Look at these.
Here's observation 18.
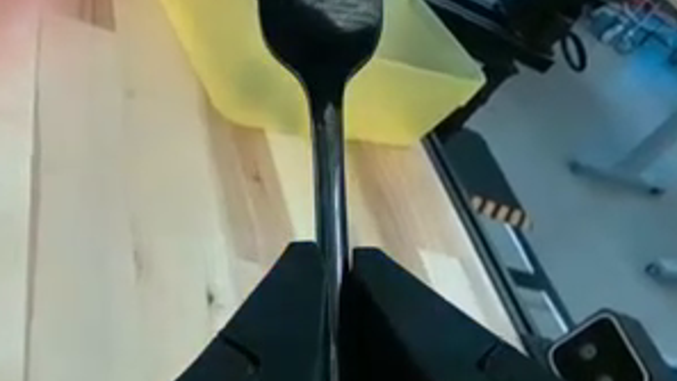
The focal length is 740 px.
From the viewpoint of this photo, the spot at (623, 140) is 148.1 inches away.
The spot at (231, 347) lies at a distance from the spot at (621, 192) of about 134.3 inches.
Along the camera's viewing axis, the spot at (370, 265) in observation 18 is 3.9 inches out.
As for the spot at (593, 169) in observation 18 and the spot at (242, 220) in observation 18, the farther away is the spot at (593, 169) in observation 18.
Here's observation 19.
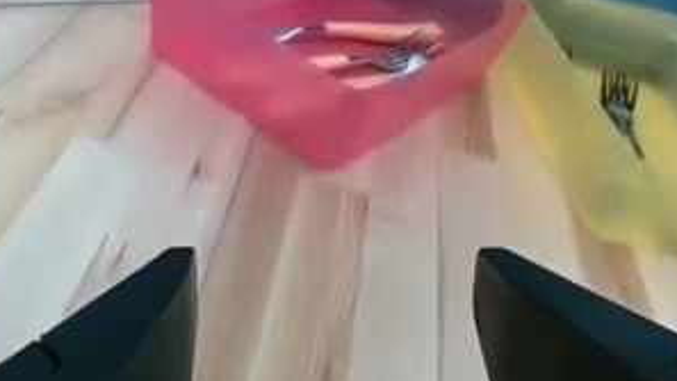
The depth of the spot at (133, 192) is 15.1 inches.
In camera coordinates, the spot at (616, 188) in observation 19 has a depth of 18.5 inches.
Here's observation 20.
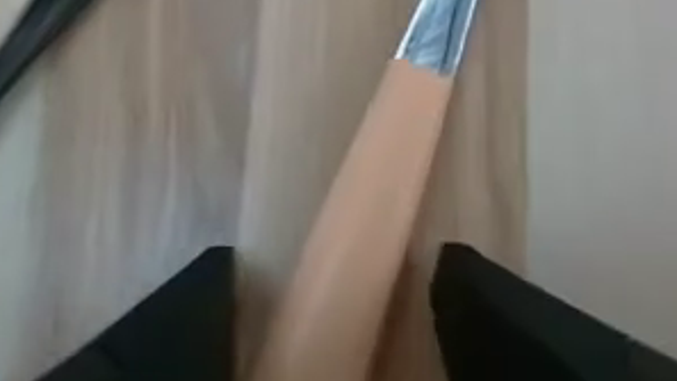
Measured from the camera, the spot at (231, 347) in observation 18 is 2.9 inches away.
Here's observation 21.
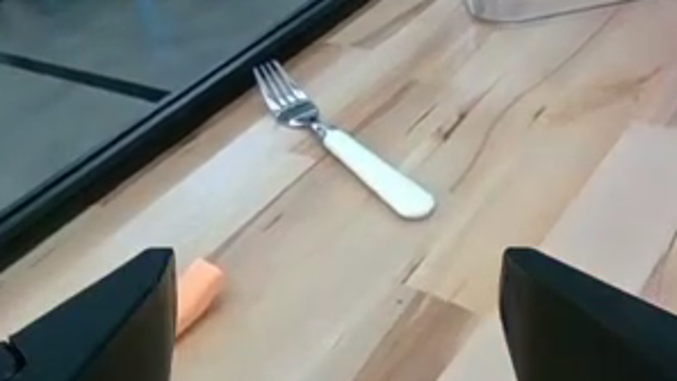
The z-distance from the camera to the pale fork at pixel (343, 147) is 15.2 inches.
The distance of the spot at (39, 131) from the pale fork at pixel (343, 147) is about 83.7 inches.
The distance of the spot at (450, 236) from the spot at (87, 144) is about 78.5 inches.
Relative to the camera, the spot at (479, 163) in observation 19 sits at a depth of 20.1 inches.
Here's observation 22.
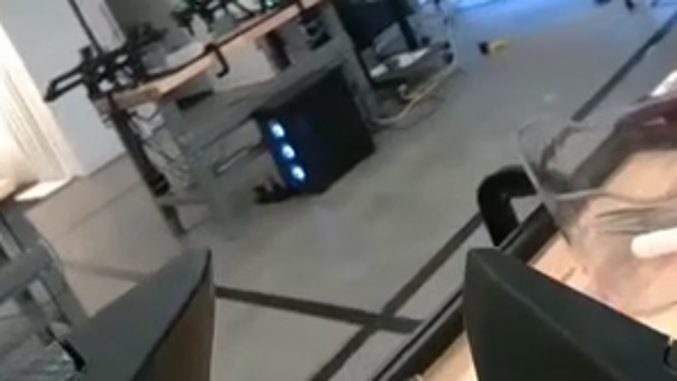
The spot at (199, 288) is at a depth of 3.6 inches.
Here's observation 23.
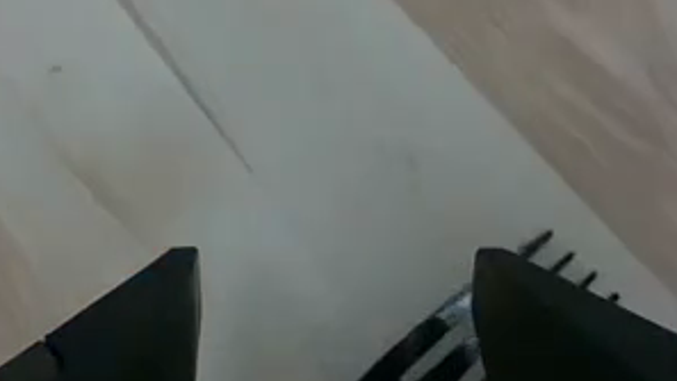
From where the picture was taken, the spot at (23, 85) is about 5.6 inches away.
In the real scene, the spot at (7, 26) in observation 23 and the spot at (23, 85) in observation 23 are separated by 0.6 inches, point to point.
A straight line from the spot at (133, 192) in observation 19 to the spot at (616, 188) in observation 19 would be 11.4 inches long.
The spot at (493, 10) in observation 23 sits 5.7 inches from the camera.
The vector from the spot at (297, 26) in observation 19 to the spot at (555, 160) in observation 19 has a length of 8.5 inches.
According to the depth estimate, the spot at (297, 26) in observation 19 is 22.5 inches from the camera.
